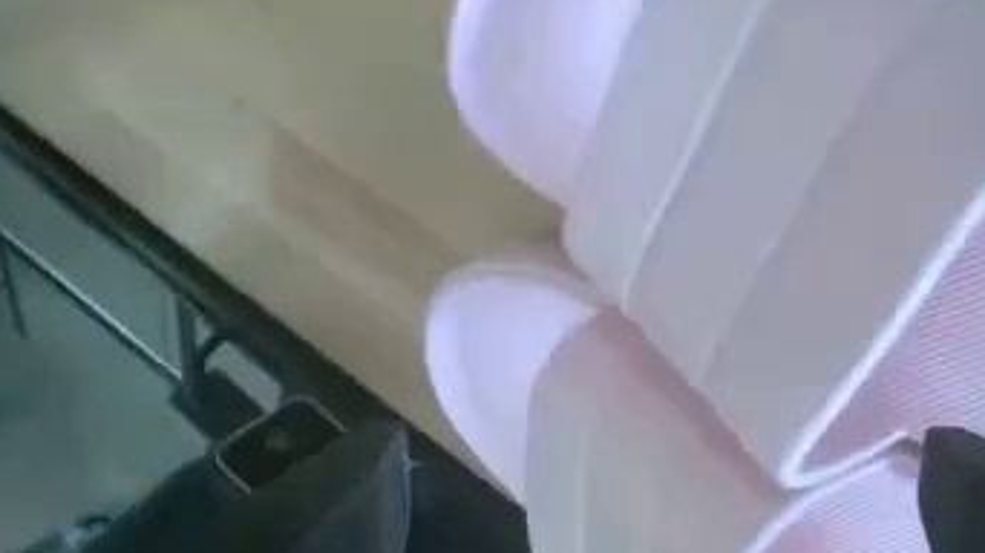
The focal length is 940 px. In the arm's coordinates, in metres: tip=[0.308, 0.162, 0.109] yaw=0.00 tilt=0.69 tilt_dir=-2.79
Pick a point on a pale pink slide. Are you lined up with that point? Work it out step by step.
Pale pink slide: pixel (946, 194)
Going straight down, the gripper lands at: (867, 287)
Error right in the image ≈ 0.008 m
Error up in the image ≈ 0.017 m
Image right, in the arm's axes = (cos(yaw), sin(yaw)) = (cos(0.00), sin(0.00)) = (1.000, 0.000)
Image up, in the arm's axes = (-sin(yaw), cos(yaw)) = (0.000, 1.000)
Move = error right * image right + error up * image up = 0.008 * (1.000, 0.000) + 0.017 * (0.000, 1.000) = (0.008, 0.017) m
New position = tip + move = (0.308, 0.162) + (0.008, 0.017) = (0.316, 0.179) m
Distance to move = sqrt(0.008^2 + 0.017^2) = 0.019 m
Lined up (within 0.02 m)? 0.019 < 0.02, so yes
